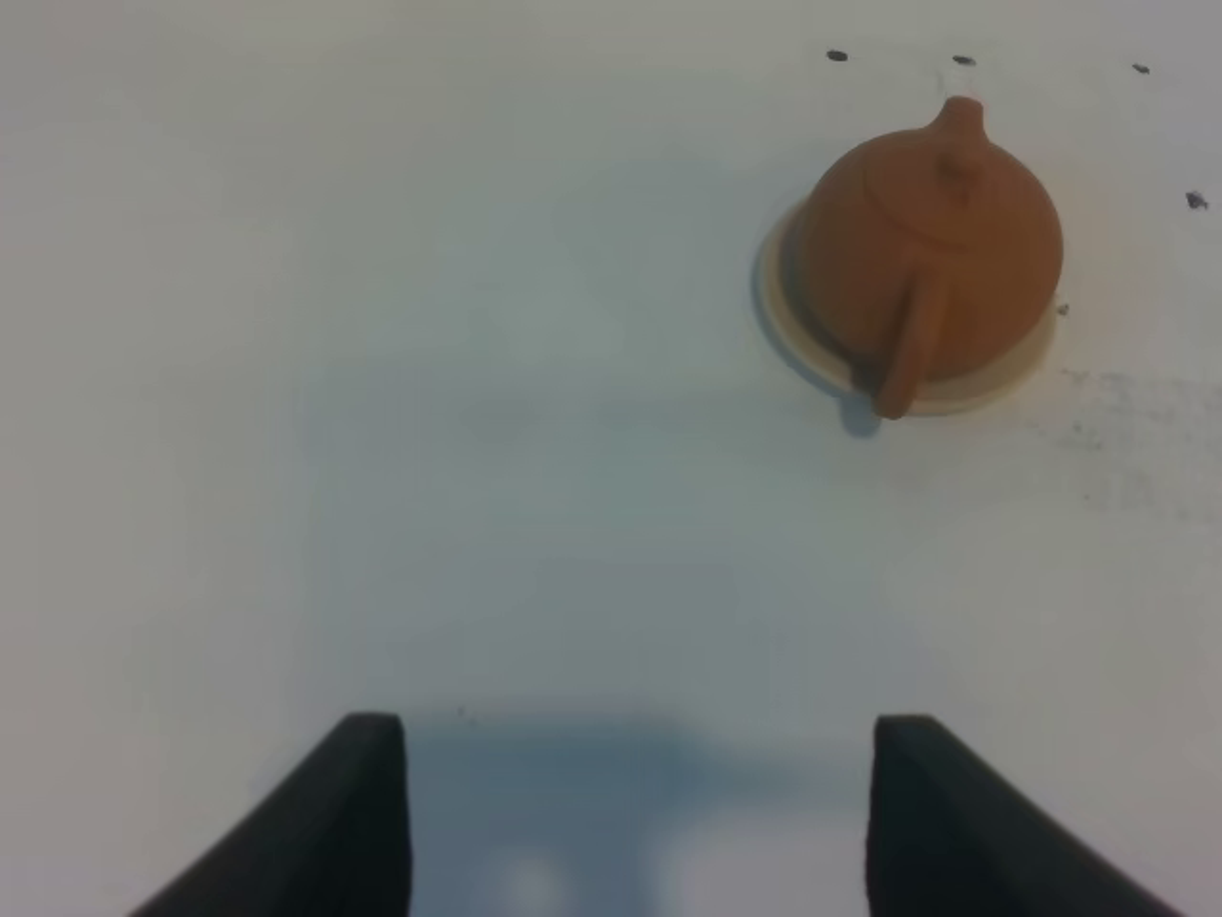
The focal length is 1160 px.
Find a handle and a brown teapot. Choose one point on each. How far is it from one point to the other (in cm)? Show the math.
Handle: pixel (927, 295), depth ≈ 36.3 cm
Brown teapot: pixel (927, 237), depth ≈ 36.2 cm
Difference across the image ≈ 1.8 cm
Depth difference = 36.3 − 36.2 = 0.1 cm
Distance = √(difference across the image² + depth difference²) = √(1.8² + 0.1²) = 1.8 cm
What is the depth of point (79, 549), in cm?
35.9
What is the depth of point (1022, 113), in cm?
47.8
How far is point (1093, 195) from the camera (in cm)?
45.6
